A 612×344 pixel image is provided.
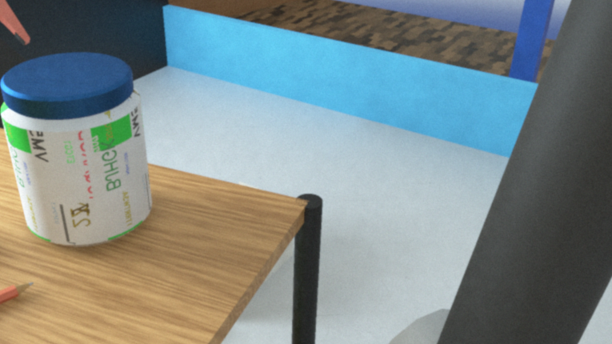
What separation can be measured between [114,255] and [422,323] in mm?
210

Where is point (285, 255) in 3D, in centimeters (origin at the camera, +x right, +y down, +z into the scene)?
(-2.8, 11.4, 86.0)

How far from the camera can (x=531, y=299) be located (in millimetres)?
344

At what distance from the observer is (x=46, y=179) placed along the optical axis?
387mm

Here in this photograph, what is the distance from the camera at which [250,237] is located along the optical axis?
43.6cm

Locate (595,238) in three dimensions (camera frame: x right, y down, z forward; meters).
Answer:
(0.147, 0.034, 0.325)

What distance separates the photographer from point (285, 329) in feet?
2.48

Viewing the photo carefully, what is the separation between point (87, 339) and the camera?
0.35m

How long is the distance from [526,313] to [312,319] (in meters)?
0.22

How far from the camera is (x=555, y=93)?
32.0 cm

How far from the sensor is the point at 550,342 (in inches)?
13.89

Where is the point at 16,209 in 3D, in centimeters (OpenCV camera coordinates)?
(-21.1, 2.7, 45.6)

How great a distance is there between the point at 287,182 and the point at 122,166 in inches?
25.75

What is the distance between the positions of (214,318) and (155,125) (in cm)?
90.1

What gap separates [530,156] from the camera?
334 mm

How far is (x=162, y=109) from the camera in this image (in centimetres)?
128.1
